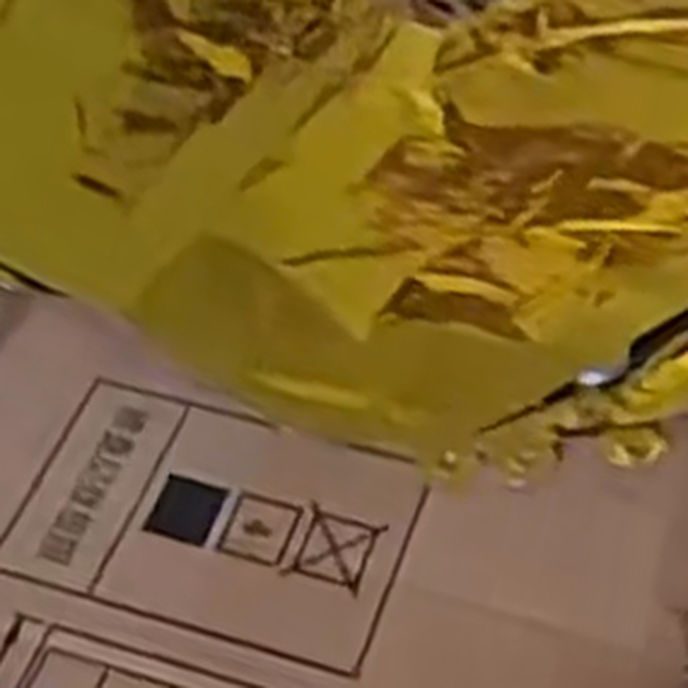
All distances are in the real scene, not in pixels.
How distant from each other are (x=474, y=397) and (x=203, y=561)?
0.083 m

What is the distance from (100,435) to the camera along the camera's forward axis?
366mm

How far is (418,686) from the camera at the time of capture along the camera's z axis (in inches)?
12.57

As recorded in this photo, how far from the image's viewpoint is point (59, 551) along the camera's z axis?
0.339 m

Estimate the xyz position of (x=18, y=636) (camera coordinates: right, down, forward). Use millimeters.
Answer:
(-72, 64, 323)

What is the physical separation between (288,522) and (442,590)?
3.9 centimetres

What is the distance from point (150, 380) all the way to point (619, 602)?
0.127m

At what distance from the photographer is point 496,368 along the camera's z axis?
0.388 m

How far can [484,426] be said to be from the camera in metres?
0.368

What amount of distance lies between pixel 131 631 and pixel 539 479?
0.344 feet

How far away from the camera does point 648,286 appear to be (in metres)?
0.407

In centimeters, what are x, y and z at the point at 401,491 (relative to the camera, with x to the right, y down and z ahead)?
(1.4, 3.5, 35.5)

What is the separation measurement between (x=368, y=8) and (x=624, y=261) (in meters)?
0.150

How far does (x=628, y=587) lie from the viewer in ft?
1.116

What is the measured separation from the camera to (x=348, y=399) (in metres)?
0.374

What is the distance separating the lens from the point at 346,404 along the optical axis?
14.67 inches

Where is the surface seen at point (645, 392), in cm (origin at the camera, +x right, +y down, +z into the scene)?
(7.4, 1.2, 37.7)

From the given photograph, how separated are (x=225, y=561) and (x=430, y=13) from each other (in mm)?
231
